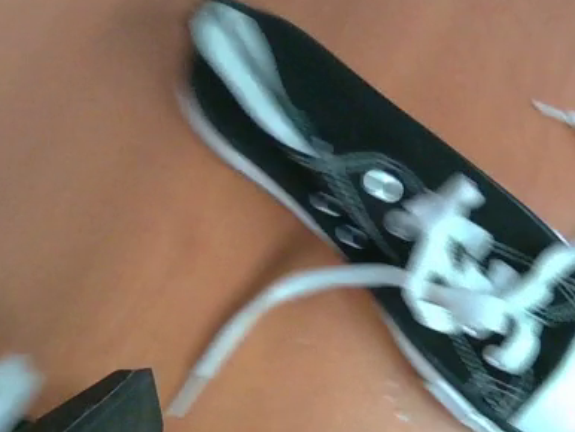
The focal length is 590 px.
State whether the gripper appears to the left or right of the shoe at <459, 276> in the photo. Left.
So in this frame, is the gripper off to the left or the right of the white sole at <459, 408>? Left.
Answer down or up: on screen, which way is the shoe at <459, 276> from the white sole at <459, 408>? Up.
